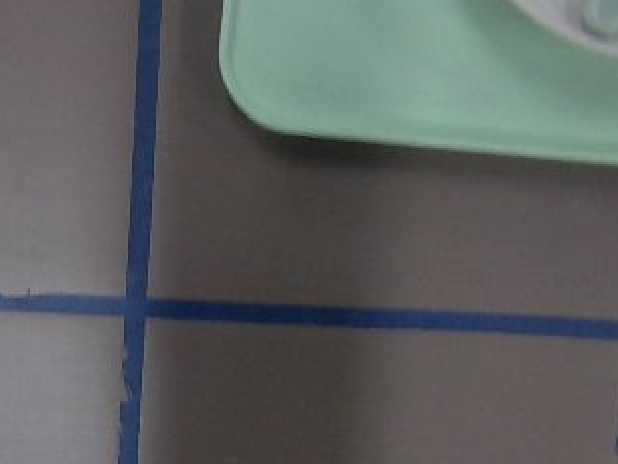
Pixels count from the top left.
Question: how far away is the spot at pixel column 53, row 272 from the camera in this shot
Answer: 41.2 cm

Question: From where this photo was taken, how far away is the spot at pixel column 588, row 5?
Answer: 42.3 cm

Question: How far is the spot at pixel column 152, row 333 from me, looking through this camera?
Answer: 42.3 cm

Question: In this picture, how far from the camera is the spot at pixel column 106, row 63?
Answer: 40.3 cm

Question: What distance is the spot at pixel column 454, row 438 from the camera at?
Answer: 45.0 cm

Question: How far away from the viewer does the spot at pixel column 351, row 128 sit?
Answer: 41.5 cm

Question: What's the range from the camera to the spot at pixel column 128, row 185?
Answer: 41.2 cm

